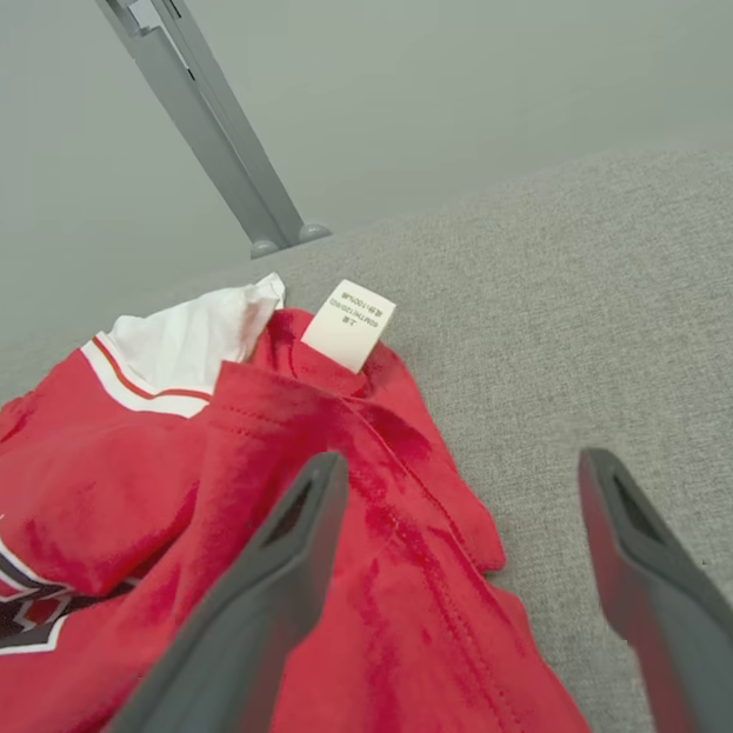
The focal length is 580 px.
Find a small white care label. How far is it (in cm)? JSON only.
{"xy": [341, 333], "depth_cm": 22.8}
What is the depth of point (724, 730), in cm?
6.1
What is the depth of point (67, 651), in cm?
18.4
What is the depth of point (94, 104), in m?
0.577
